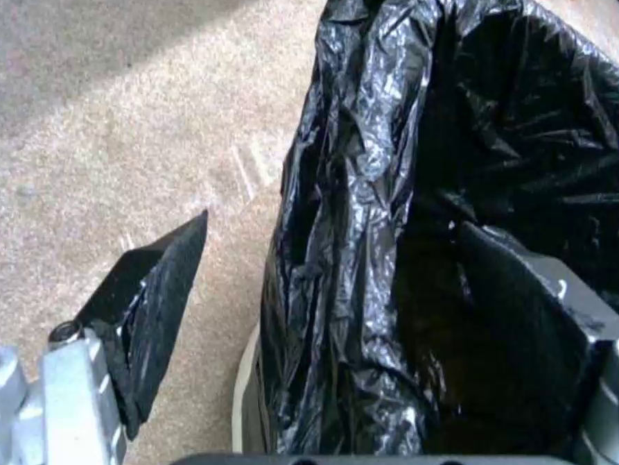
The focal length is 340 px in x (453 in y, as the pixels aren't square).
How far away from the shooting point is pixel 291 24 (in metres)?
0.515

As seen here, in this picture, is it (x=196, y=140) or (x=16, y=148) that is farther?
(x=196, y=140)

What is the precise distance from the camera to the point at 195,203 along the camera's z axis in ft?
1.175

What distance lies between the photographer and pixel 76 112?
0.338m

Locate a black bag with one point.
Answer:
(362,193)

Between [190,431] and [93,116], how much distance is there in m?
0.253

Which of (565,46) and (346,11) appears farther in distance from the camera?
(565,46)

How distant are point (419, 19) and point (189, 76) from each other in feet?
1.136

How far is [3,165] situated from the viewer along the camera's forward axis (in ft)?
0.972

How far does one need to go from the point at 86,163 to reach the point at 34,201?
50 millimetres

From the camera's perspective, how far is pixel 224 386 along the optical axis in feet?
1.029

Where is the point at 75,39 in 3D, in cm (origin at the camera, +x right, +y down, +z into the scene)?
(-25.3, -15.6, 36.3)

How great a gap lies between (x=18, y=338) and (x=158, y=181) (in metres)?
0.152

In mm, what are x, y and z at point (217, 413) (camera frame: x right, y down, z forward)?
(-83, 122, 304)

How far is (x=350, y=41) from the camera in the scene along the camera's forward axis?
12.9 centimetres

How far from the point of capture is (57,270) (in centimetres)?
28.5

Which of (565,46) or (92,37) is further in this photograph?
(92,37)

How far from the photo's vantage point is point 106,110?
352 millimetres
